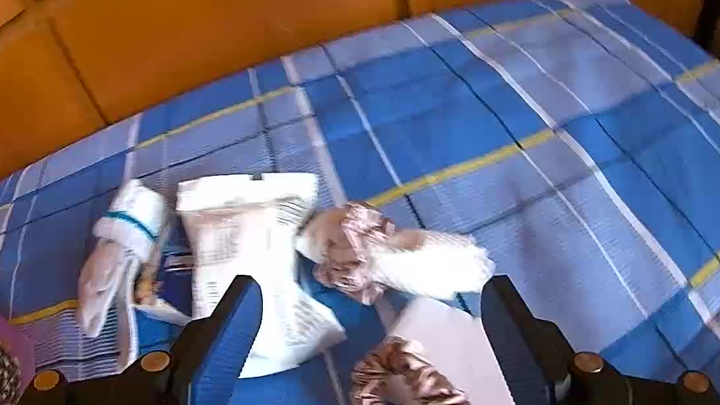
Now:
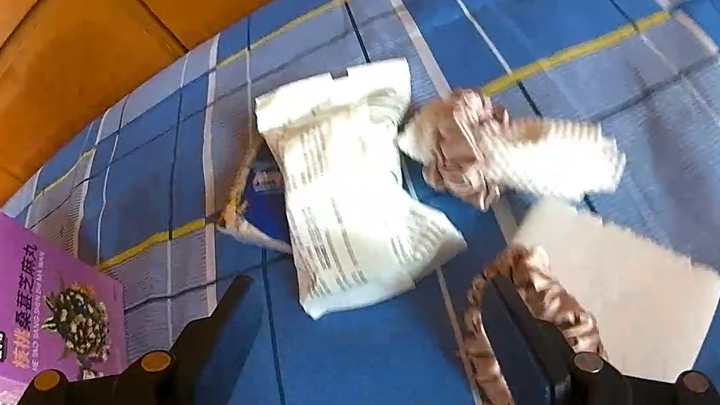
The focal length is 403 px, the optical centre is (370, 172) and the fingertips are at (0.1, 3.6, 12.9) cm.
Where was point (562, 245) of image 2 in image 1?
[435, 335]
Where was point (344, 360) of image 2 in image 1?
out of view
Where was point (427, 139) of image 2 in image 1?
[319, 244]
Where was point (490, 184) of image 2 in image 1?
[372, 284]
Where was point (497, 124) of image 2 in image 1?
[380, 234]
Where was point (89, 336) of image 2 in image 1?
[5, 388]
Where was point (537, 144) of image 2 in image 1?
[414, 252]
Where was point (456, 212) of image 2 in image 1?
[341, 307]
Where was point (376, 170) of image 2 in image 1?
[276, 263]
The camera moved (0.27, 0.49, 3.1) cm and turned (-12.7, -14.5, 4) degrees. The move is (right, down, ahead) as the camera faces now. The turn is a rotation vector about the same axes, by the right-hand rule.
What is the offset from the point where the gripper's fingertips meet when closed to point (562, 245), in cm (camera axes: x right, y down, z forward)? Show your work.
Same point in image 1: (435, 335)
Lens distortion: too large to triangulate
Estimated depth ≈ 15.2 cm
Right of the camera ≈ 7.9 cm
Down from the camera ≈ 3.0 cm
Offset = (right, down, depth) - fingertips = (7.9, 3.0, 15.2) - (0.1, 3.6, 12.9) = (7.8, -0.6, 2.3) cm
Between the fingers? no
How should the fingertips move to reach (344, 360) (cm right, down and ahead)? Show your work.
Same point in image 1: out of view, so can't triangulate
Estimated depth ≈ 17.8 cm
Right of the camera ≈ -1.2 cm
Down from the camera ≈ 9.0 cm
Offset = (right, down, depth) - fingertips = (-1.2, 9.0, 17.8) - (0.1, 3.6, 12.9) = (-1.3, 5.4, 4.9) cm
Between the fingers? no
